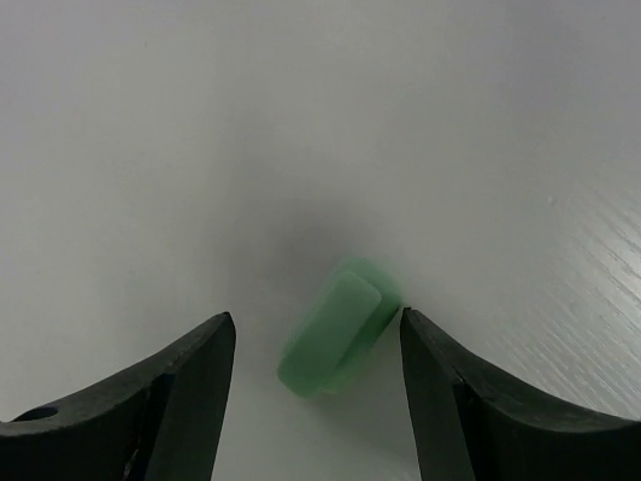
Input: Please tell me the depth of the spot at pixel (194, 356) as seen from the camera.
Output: That's 4.2 inches.
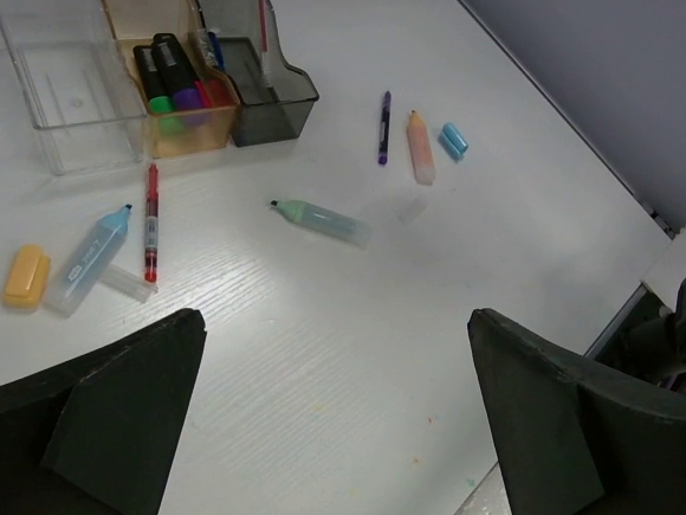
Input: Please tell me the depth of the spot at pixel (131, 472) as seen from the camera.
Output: That's 4.1 inches.
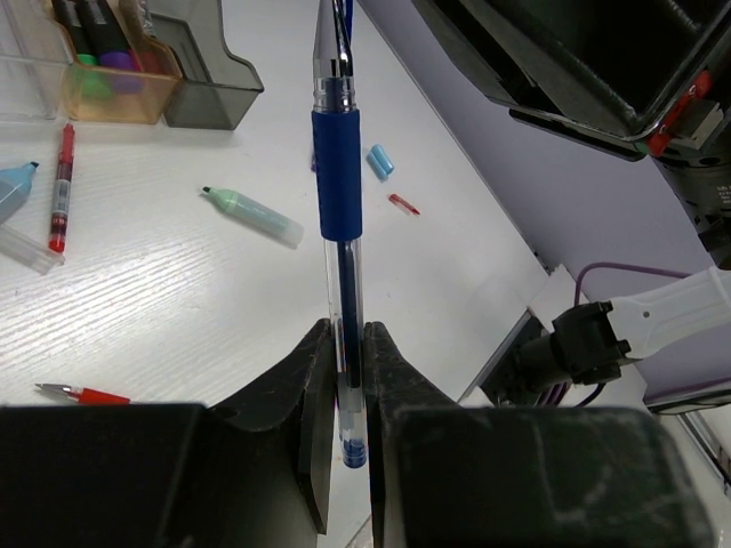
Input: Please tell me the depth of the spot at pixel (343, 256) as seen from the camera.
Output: That's 4.3 inches.
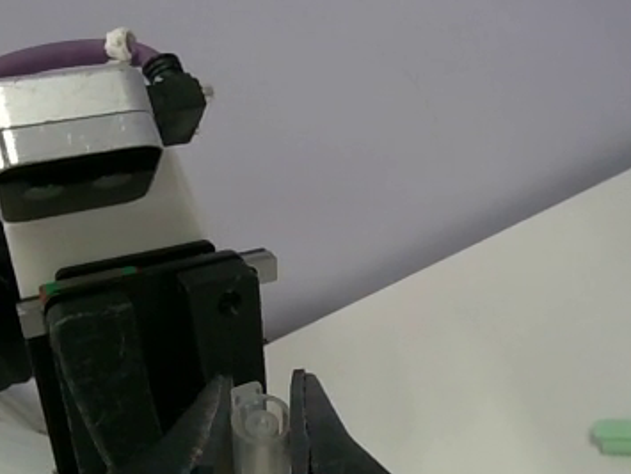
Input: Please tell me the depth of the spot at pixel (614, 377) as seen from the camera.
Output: That's 20.1 inches.
